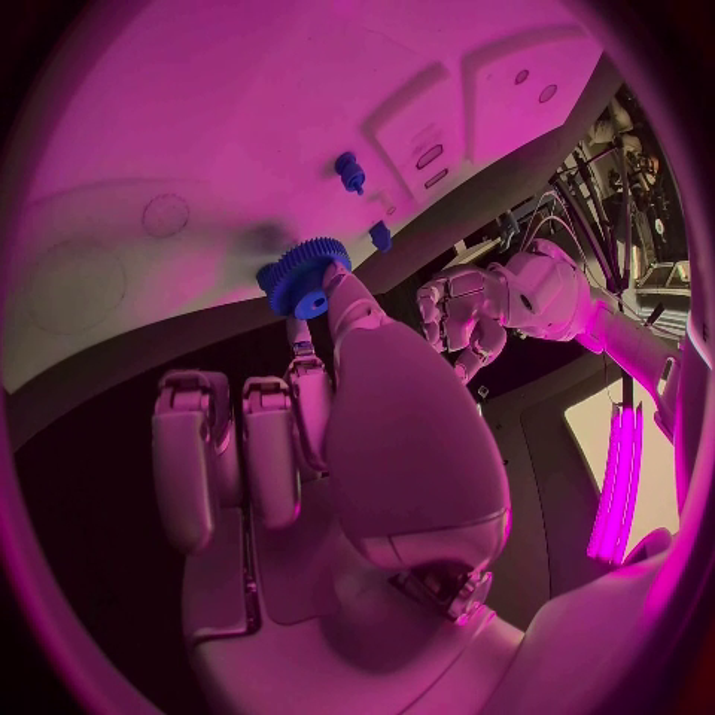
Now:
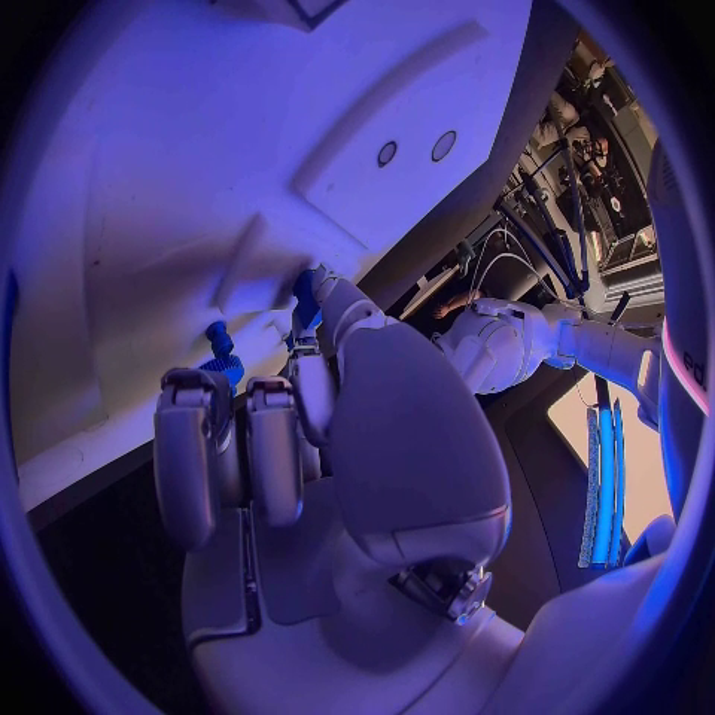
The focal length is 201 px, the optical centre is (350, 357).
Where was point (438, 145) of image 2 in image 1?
[544, 91]
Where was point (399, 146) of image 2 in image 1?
[526, 78]
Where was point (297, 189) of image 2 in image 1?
[464, 68]
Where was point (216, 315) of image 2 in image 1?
[356, 144]
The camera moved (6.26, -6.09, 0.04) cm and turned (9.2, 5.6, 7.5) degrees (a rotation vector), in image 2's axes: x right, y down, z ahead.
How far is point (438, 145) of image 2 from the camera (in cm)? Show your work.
Match in image 1: (544, 91)
Lens distortion: too large to triangulate
Estimated depth ~ 9.0 cm
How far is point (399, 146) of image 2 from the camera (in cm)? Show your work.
Match in image 1: (526, 78)
Lens distortion: too large to triangulate
Estimated depth ~ 7.8 cm
